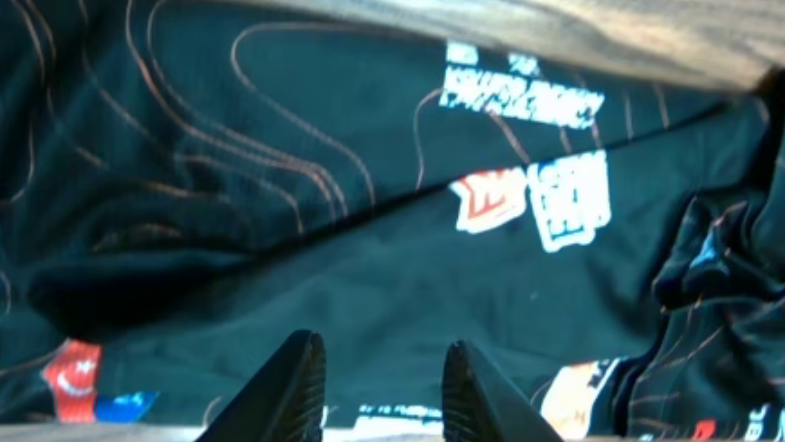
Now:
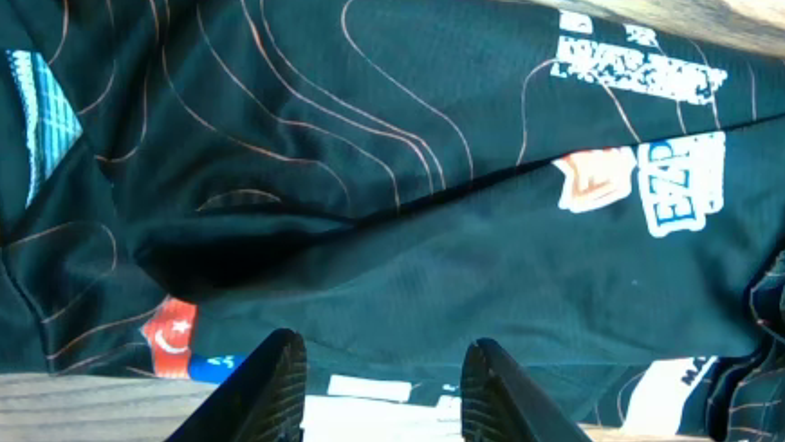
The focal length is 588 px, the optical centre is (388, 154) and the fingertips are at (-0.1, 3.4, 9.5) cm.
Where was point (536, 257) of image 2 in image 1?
[439, 277]
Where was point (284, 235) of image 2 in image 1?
[185, 269]
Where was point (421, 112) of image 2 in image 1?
[318, 143]
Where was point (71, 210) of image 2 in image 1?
out of view
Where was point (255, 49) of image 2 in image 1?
[145, 87]
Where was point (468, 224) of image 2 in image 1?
[370, 249]
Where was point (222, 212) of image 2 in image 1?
[120, 250]
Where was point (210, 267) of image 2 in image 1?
[108, 307]
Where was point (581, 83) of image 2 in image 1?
[469, 112]
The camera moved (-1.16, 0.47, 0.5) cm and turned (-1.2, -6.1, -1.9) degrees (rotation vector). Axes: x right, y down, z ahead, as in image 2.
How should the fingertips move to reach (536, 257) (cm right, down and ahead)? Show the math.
Same point in image 1: (439, 277)
Lens distortion: small
Corrected for the turn = (439, 277) rotated by (1.2, 6.1, 1.9) degrees = (499, 269)
Parallax in x = 499 − 536 = -37 px
Pixels from centre = 499 − 388 = 111 px
Depth = (focal length × move right − pixels from centre × move ahead) ÷ parallax = (588 × (-1.16) − 111 × 0.5) ÷ (-37) = (-682.08 − 55.5) ÷ (-37) = -737.58 ÷ (-37) = 19.9 cm
Right of the camera = (x − centre x) × depth ÷ focal length = (536 − 388) × 19.9 ÷ 588 = 5.0 cm
Down from the camera = (y − centre y) × depth ÷ focal length = (257 − 154) × 19.9 ÷ 588 = 3.5 cm
Offset = (right, down, depth) − fingertips = (5.0, 3.5, 19.9) − (-0.1, 3.4, 9.5) = (5.1, 0.1, 10.4) cm
Between the fingers? no
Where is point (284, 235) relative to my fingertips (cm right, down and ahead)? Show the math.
Same point in image 1: (185, 269)
Lens distortion: small
Corrected for the turn = (185, 269) rotated by (1.2, 6.1, 1.9) degrees = (250, 247)
Parallax in x = 250 − 284 = -34 px
Pixels from centre = 250 − 388 = -138 px
Depth = (focal length × move right − pixels from centre × move ahead) ÷ parallax = (588 × (-1.16) − (-138) × 0.5) ÷ (-34) = (-682.08 − (-69)) ÷ (-34) = -613.08 ÷ (-34) = 18.0 cm
Right of the camera = (x − centre x) × depth ÷ focal length = (284 − 388) × 18.0 ÷ 588 = -3.2 cm
Down from the camera = (y − centre y) × depth ÷ focal length = (235 − 154) × 18.0 ÷ 588 = 2.5 cm
Offset = (right, down, depth) − fingertips = (-3.2, 2.5, 18.0) − (-0.1, 3.4, 9.5) = (-3.1, -0.9, 8.5) cm
Between the fingers? no
